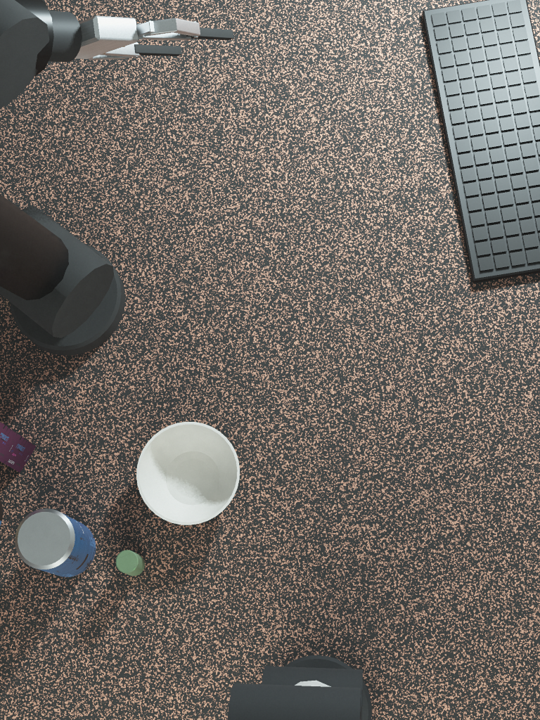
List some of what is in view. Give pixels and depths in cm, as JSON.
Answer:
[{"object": "bowl", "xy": [188, 473], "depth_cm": 155.8}, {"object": "cylinder", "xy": [130, 562], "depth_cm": 149.5}]

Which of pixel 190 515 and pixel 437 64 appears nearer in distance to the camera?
pixel 190 515

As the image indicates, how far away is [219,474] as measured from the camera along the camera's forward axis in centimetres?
155.4

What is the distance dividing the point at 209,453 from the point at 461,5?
2.110ft

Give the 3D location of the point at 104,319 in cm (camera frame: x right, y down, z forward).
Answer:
(-19.7, -4.8, 157.6)

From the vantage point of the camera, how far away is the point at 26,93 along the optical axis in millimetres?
1690

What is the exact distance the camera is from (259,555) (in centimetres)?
153.4

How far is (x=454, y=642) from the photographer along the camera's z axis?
1496 mm

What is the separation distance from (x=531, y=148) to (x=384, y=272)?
23.3 centimetres

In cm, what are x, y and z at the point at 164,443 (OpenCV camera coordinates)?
(-12.3, 9.7, 154.7)

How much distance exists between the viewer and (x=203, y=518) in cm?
151.4

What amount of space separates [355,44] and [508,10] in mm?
194

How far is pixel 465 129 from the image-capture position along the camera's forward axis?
1.618 metres

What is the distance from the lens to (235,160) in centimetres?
164.8

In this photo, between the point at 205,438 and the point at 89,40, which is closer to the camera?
the point at 89,40

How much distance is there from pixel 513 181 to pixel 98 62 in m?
0.546

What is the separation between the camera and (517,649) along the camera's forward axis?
1.489 m

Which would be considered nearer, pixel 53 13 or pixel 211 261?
pixel 53 13
